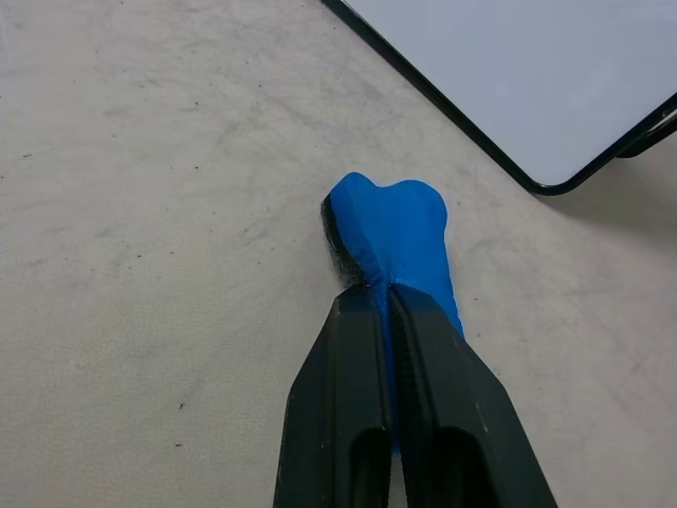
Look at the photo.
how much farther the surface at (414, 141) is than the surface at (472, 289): 3.3 cm
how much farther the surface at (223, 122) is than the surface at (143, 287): 4.1 cm
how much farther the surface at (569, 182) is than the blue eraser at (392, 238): 6.3 cm
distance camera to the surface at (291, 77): 17.1 cm
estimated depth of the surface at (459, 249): 15.2 cm
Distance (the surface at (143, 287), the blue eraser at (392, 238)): 6.4 cm
